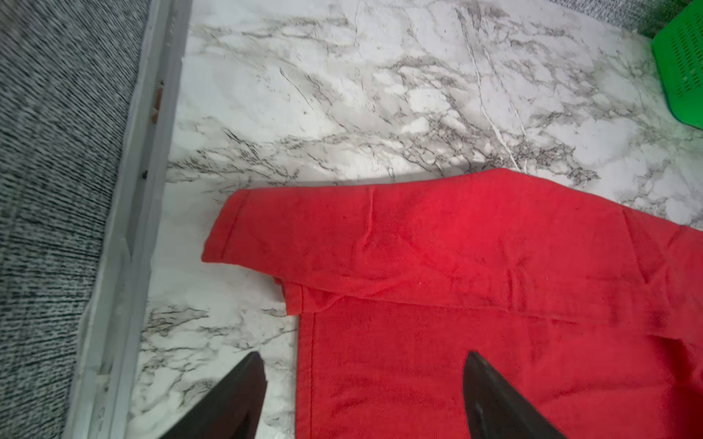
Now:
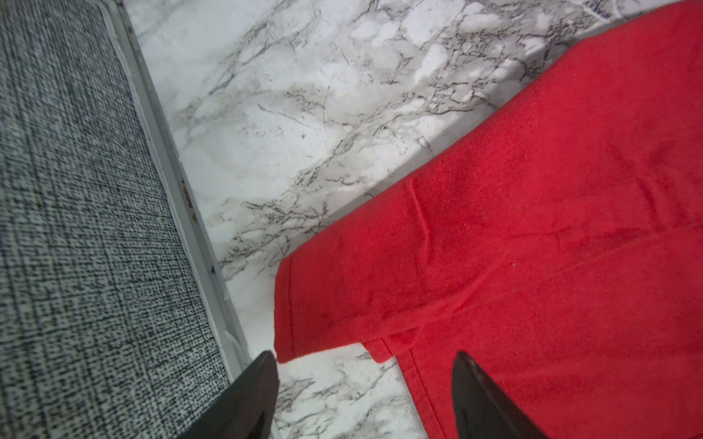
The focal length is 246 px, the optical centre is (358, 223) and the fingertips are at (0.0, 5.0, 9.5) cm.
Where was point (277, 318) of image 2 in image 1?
[217, 224]
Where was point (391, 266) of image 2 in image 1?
[333, 239]
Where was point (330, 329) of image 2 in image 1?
[264, 255]
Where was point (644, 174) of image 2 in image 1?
[512, 268]
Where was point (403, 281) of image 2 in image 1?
[337, 254]
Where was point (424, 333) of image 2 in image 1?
[335, 305]
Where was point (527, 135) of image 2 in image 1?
[458, 201]
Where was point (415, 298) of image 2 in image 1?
[342, 269]
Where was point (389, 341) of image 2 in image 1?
[307, 293]
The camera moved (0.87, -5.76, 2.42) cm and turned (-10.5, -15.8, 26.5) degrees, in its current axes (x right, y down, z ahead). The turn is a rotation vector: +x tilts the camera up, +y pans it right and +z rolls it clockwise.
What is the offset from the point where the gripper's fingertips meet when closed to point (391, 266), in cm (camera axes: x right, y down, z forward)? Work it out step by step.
In image 1: (333, 239)
Lens distortion: small
With the camera's turn undone = (333, 239) rotated by (10.5, 15.8, -26.5) degrees = (399, 189)
Shift in y = 189 − 266 = -77 px
Pixels from centre = 189 − 223 = -34 px
Depth = (focal length × move down − pixels from centre × move ahead) ÷ shift = (246 × (-5.76) − (-34) × 2.42) ÷ (-77) = (-1416.96 − (-82.28)) ÷ (-77) = -1334.68 ÷ (-77) = 17.3 cm
Right of the camera ≈ 2.3 cm
Down from the camera ≈ 2.8 cm
From the fingertips = (right, down, depth) − fingertips = (2.3, 2.8, 17.3) − (0.0, 5.0, 9.5) = (2.3, -2.2, 7.8) cm
If I closed now, would that point be between the fingertips? no
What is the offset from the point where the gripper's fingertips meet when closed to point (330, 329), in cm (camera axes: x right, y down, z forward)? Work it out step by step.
In image 1: (264, 255)
Lens distortion: small
With the camera's turn undone = (264, 255) rotated by (10.5, 15.8, -26.5) degrees = (347, 231)
Shift in y = 231 − 329 = -98 px
Pixels from centre = 231 − 223 = 8 px
Depth = (focal length × move down − pixels from centre × move ahead) ÷ shift = (246 × (-5.76) − 8 × 2.42) ÷ (-98) = (-1416.96 − 19.36) ÷ (-98) = -1436.32 ÷ (-98) = 14.7 cm
Right of the camera ≈ -1.7 cm
Down from the camera ≈ 5.9 cm
From the fingertips = (right, down, depth) − fingertips = (-1.7, 5.9, 14.7) − (0.0, 5.0, 9.5) = (-1.7, 0.9, 5.2) cm
If I closed now, would that point be between the fingertips? no
